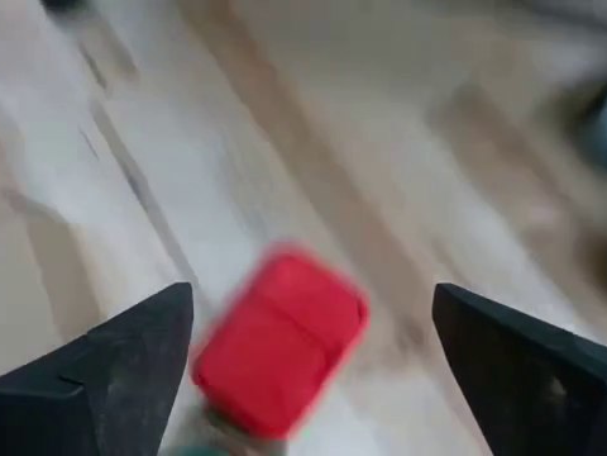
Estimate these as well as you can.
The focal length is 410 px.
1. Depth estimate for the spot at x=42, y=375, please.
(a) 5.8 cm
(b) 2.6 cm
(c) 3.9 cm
(a)
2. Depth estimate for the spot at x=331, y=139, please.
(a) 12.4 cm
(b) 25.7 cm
(b)
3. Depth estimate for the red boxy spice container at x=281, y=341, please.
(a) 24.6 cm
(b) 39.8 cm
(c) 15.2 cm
(c)
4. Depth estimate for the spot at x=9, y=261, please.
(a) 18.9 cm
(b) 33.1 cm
(a)
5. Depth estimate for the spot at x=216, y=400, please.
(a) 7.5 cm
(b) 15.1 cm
(b)
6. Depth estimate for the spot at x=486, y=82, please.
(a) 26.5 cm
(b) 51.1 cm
(a)
